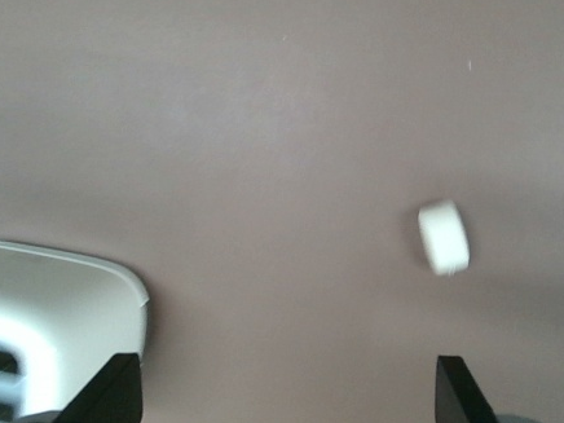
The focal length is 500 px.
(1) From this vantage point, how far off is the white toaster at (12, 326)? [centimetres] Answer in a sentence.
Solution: I'd estimate 40.6cm.
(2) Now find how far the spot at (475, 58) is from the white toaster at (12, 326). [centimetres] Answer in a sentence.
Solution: That's roughly 46.3cm.
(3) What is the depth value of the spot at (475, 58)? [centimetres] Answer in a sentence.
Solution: Its depth is about 46.4cm.
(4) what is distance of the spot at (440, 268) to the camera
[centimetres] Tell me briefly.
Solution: About 46.9cm.
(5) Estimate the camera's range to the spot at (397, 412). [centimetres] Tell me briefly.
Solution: Roughly 52.2cm.
